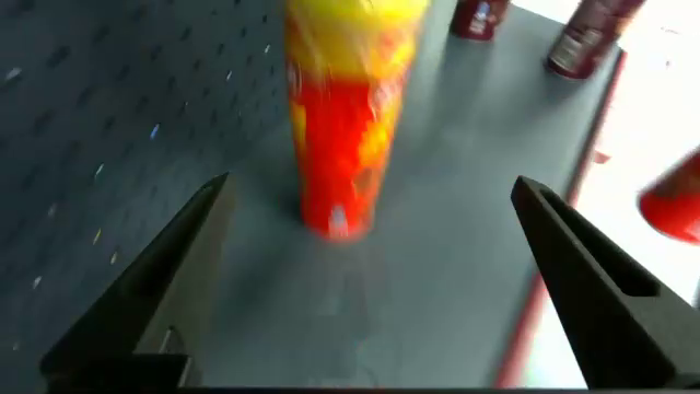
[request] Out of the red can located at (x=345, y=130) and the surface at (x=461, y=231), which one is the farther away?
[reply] surface at (x=461, y=231)
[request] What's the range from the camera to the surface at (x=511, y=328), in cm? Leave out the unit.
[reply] 27.6
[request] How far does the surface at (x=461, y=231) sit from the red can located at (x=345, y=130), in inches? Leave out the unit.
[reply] 6.6
